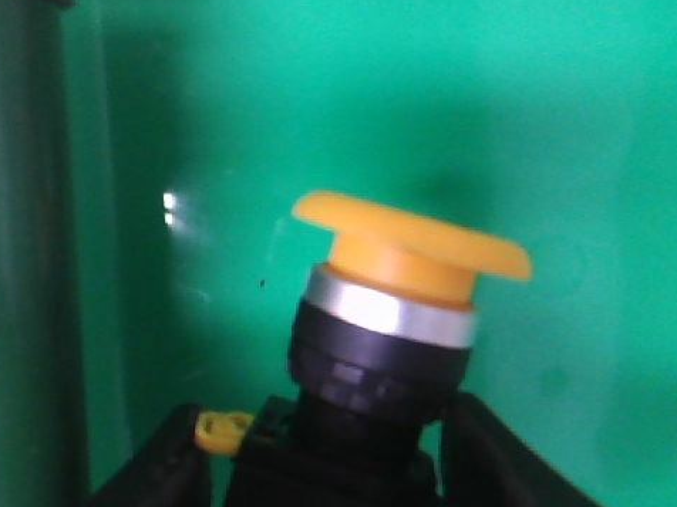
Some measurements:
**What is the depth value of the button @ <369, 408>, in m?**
approx. 0.100 m

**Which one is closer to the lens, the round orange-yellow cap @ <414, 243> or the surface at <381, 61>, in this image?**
the round orange-yellow cap @ <414, 243>

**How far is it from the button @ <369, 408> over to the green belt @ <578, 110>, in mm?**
approx. 108 mm

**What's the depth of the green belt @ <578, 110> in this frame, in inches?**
approx. 6.9 in

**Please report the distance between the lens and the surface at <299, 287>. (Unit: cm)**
approx. 17.2 cm

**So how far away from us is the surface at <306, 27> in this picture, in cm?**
approx. 16.6 cm

